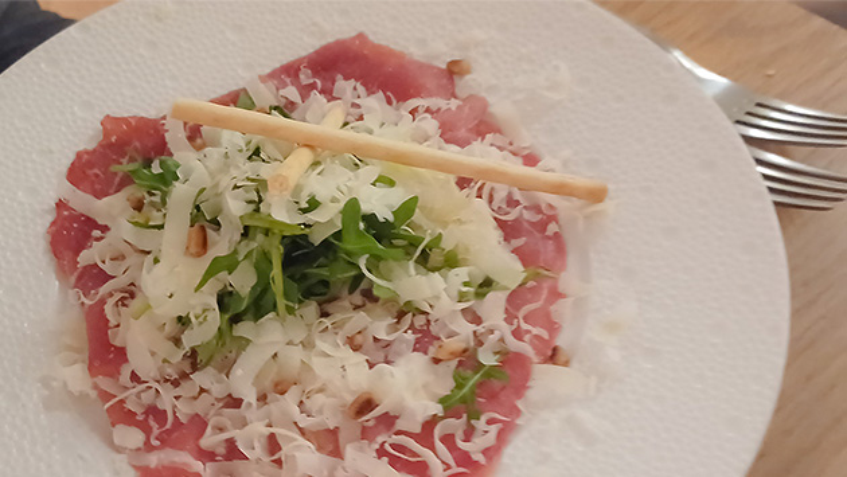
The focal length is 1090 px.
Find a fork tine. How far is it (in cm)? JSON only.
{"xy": [800, 202], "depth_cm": 42.6}
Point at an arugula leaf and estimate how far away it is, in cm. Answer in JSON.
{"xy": [276, 270], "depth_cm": 37.5}
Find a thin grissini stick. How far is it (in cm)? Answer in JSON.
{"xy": [385, 148], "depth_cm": 39.1}
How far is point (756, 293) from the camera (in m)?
0.38
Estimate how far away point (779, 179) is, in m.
0.43
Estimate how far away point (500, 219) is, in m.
0.41
